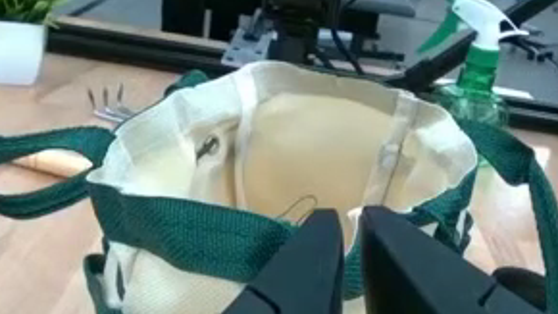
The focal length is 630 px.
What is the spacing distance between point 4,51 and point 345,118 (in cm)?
46.6

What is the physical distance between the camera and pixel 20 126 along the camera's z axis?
1.829 ft

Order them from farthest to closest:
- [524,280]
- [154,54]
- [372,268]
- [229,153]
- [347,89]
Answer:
[154,54] → [524,280] → [347,89] → [229,153] → [372,268]

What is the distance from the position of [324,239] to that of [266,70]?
19.0cm

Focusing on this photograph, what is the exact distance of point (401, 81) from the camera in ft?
2.470

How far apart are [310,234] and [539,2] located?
71.3 centimetres

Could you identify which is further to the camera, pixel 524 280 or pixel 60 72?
pixel 60 72

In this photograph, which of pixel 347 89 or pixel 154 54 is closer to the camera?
pixel 347 89

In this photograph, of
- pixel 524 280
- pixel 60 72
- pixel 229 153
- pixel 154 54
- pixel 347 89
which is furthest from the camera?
pixel 154 54

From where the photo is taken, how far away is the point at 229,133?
256mm

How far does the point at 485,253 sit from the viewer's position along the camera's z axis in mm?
476

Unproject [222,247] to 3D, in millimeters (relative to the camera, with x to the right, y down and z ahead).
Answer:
(-13, 21, 146)

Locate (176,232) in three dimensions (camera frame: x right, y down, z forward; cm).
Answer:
(-2.5, 1.8, 15.1)

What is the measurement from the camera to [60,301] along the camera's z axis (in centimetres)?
35.9

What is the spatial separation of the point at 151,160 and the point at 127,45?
0.609 m

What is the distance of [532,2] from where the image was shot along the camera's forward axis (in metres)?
0.712

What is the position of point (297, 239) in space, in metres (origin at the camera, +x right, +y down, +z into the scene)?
(0.003, 0.012, 0.091)

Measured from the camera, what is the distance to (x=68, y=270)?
385 millimetres

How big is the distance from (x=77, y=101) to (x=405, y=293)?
596mm

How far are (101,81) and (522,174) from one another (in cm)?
52.0

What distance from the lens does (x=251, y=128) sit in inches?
10.33

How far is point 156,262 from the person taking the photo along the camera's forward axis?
0.158 m
